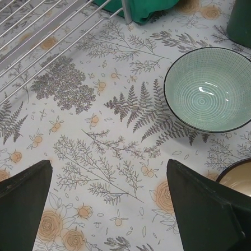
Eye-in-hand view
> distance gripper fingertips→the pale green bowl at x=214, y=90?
0.221 meters
